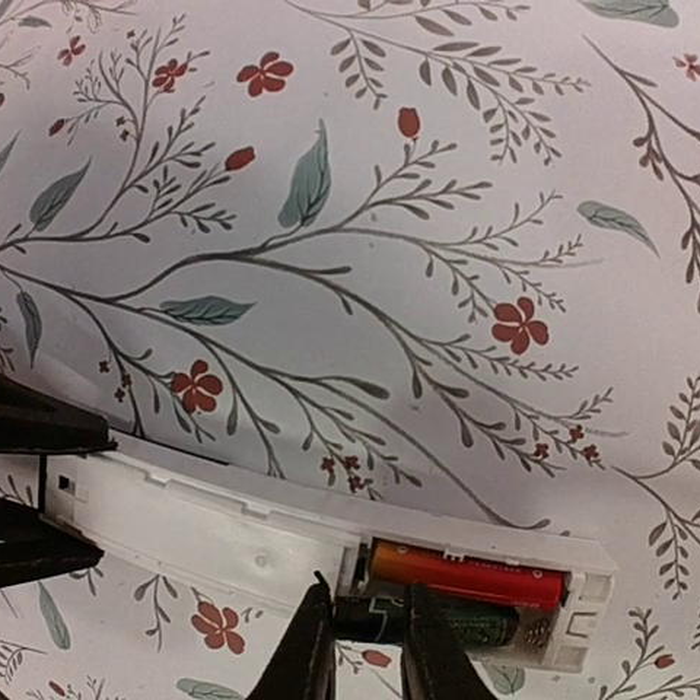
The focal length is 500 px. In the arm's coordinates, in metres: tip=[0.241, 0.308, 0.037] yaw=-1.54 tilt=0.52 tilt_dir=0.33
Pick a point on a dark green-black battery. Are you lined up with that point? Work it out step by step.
Dark green-black battery: at (375, 620)
Going straight down, the gripper lands at: (384, 552)
Error right in the image ≈ 0.004 m
Error up in the image ≈ 0.004 m
Image right, in the arm's axes = (cos(yaw), sin(yaw)) = (cos(-1.54), sin(-1.54)) = (0.031, -1.000)
Image up, in the arm's axes = (-sin(yaw), cos(yaw)) = (1.000, 0.031)
Move = error right × image right + error up × image up = 0.004 × (0.031, -1.000) + 0.004 × (1.000, 0.031) = (0.004, -0.004) m
New position = tip + move = (0.241, 0.308) + (0.004, -0.004) = (0.245, 0.304) m
Distance to move = √(0.004² + (-0.004)²) = 0.006 m
Lined up (within 0.02 m)? 0.006 < 0.02, so yes
